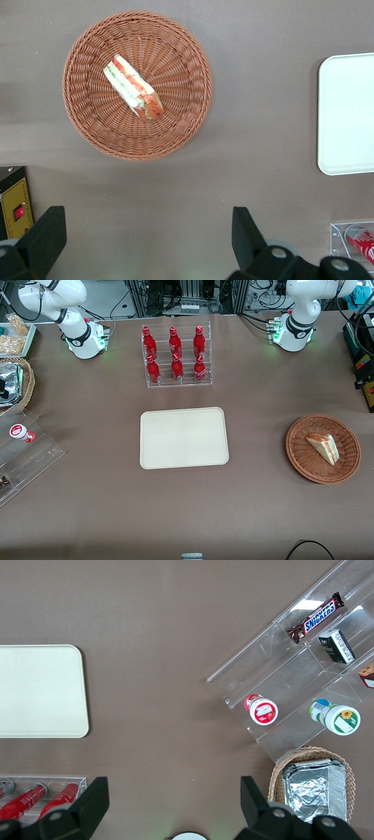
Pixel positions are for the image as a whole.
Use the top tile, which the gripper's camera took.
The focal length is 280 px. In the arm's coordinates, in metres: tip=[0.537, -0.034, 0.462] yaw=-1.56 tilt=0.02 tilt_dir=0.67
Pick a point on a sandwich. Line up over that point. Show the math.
Sandwich: at (132, 86)
Going straight down, the gripper lands at: (168, 113)
Error right in the image: about -0.060 m
Error up in the image: about 0.062 m
Image right, in the arm's axes = (cos(yaw), sin(yaw)) = (cos(-1.56), sin(-1.56)) = (0.011, -1.000)
Image up, in the arm's axes = (-sin(yaw), cos(yaw)) = (1.000, 0.011)
Move = error right * image right + error up * image up = -0.060 * (0.011, -1.000) + 0.062 * (1.000, 0.011) = (0.061, 0.061) m
New position = tip + move = (0.537, -0.034) + (0.061, 0.061) = (0.598, 0.027) m
Distance to move = sqrt(0.061^2 + 0.061^2) = 0.086 m
Lined up before moving (within 0.02 m)? 0.086 >= 0.02, so no
